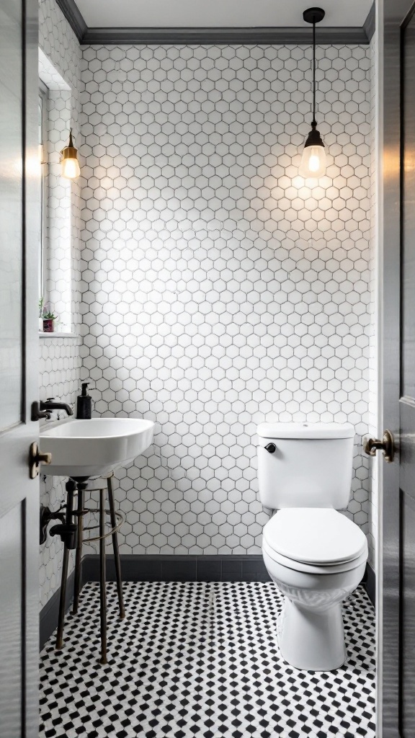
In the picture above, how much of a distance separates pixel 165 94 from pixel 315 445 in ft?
5.87

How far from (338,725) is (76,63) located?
2.84 metres

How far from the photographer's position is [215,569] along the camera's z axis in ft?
8.45

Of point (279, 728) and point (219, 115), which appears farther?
point (219, 115)

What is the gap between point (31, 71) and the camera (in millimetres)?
1126

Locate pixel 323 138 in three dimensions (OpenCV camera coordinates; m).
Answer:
(0.55, -1.09, 2.50)

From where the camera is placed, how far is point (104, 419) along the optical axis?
225 centimetres

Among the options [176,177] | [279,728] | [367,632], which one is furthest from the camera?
[176,177]

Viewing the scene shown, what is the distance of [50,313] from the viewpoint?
2365mm

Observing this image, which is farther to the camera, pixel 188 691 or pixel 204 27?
pixel 204 27

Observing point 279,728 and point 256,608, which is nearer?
point 279,728

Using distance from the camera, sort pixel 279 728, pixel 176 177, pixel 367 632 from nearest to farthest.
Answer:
pixel 279 728
pixel 367 632
pixel 176 177

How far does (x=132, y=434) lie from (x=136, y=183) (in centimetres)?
132

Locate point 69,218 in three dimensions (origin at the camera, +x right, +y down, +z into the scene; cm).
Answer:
(-62, -68, 238)

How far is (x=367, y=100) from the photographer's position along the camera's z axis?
2.48m

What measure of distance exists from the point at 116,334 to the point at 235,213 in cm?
81

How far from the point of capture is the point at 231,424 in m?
2.55

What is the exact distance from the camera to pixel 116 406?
2.58 m

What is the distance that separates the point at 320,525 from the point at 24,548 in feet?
4.09

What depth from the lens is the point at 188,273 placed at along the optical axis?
2.53 meters

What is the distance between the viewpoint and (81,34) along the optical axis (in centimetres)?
247

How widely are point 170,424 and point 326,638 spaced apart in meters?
1.14

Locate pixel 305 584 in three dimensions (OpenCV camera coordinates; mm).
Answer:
(325, 711, 1737)
